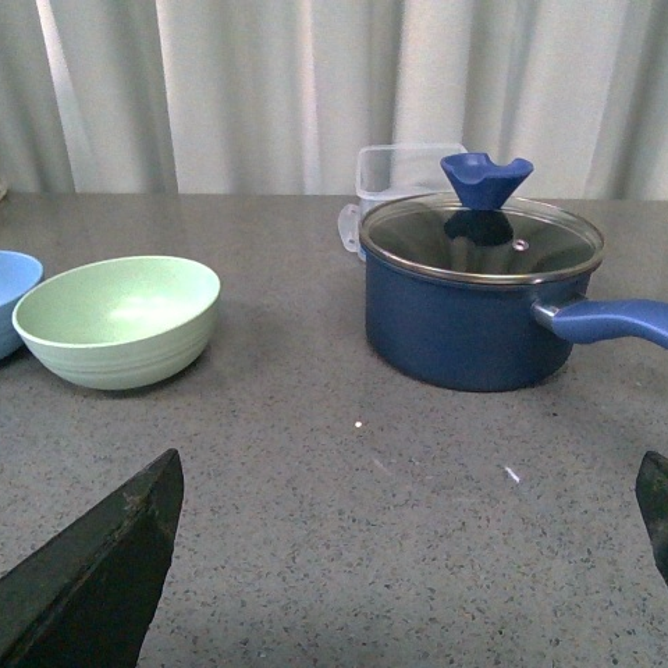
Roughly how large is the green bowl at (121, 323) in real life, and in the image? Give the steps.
Physical span ≈ 12.6 cm
Opposite edges: (13, 322), (215, 322)
Apparent span = 215 − 13 = 202 px
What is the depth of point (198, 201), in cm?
77.5
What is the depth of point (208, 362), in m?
0.416
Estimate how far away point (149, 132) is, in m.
0.782
